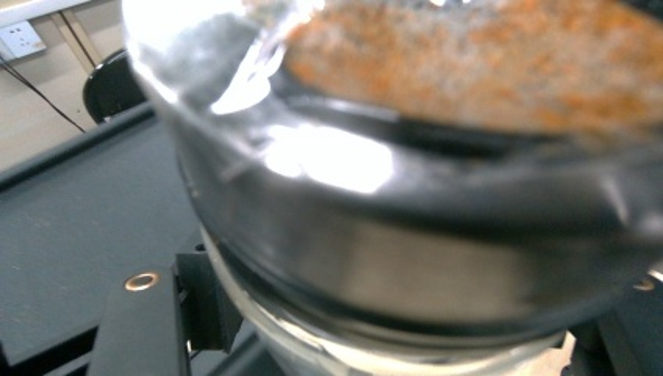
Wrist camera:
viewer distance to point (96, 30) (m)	2.2
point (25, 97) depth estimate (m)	1.8
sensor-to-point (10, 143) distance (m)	1.8
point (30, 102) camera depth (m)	1.9
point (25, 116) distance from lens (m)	1.8
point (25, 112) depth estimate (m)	1.8
